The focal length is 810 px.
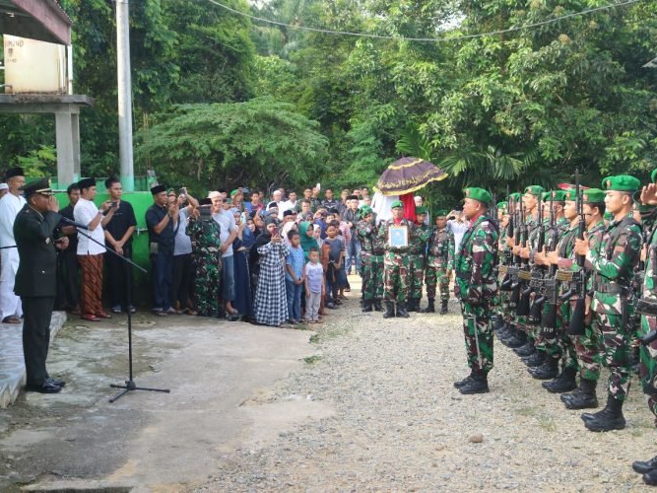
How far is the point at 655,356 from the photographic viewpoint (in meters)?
4.96

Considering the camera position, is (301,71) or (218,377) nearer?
(218,377)

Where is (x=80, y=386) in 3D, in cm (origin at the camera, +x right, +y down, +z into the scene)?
(-224, 126, 736)

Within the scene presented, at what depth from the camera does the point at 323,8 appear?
25601mm

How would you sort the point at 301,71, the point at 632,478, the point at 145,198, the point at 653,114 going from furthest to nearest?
the point at 301,71
the point at 653,114
the point at 145,198
the point at 632,478

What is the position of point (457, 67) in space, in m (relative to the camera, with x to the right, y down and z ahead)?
(3.07, -4.26, 19.29)

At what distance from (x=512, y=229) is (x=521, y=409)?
126 inches

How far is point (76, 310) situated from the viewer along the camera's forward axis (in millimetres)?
10477

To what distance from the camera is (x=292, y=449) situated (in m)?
5.83

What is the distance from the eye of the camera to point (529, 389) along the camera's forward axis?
7.79 meters

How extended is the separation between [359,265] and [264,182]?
24.5ft

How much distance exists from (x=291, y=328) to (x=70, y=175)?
5.50m

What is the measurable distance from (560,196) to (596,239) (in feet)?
10.6

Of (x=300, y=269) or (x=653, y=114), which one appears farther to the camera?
(x=653, y=114)

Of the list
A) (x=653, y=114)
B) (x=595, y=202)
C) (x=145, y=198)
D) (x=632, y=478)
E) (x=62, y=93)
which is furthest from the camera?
(x=653, y=114)

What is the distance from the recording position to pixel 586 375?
687cm

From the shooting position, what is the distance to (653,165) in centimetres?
1801

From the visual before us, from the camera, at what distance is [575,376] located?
786 cm

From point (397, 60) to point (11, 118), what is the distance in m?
9.46

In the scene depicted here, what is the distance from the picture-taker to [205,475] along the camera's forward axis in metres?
5.28

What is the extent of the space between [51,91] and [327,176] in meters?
11.9

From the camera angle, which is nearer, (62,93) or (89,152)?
(62,93)

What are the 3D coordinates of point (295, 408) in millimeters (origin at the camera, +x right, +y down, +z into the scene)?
(-289, 1400, 7026)
